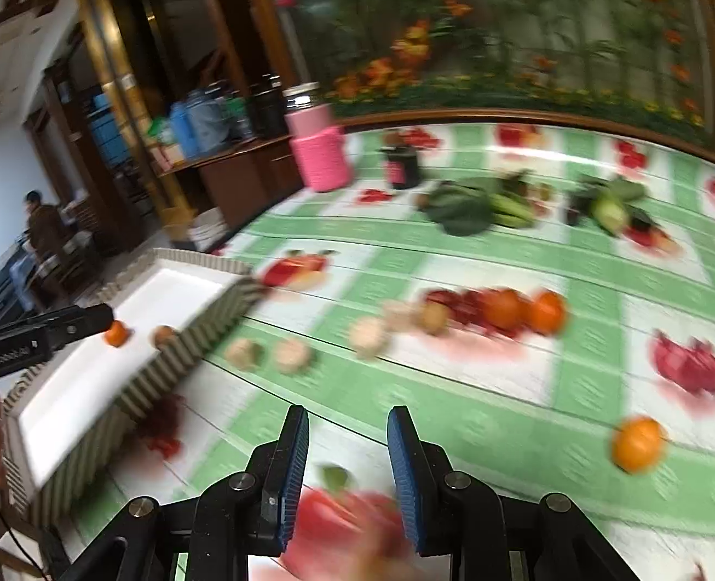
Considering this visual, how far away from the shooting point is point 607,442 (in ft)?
0.487

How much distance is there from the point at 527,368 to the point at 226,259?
0.314 metres

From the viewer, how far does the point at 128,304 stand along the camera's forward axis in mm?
383

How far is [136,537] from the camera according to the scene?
0.151ft

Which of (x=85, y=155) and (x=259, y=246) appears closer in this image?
(x=259, y=246)

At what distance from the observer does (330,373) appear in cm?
24.4

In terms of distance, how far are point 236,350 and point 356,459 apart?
136 mm

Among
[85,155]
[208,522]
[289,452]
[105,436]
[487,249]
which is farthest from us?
[85,155]

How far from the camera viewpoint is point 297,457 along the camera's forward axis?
0.288ft

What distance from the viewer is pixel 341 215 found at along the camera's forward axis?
463mm

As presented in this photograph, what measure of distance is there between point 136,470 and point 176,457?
0.142 ft

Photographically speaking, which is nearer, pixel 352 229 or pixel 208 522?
pixel 208 522

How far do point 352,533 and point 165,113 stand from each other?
91.98 inches

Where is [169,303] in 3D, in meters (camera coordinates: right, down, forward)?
(-0.225, 0.011, 0.362)

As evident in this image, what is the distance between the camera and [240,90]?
4.537 feet

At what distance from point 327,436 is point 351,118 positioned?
1.389 m

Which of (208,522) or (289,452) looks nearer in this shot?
(208,522)

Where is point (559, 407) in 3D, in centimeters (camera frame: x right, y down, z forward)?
(13.0, 7.0, 17.8)

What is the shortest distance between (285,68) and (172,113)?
0.720 meters

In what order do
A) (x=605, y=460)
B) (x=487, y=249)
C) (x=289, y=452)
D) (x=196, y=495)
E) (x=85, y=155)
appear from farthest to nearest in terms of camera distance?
(x=85, y=155) > (x=487, y=249) > (x=196, y=495) > (x=605, y=460) > (x=289, y=452)

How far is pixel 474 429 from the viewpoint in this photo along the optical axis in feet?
0.600

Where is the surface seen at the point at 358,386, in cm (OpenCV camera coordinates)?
(0.1, 6.7, 22.8)

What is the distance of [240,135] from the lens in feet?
5.108
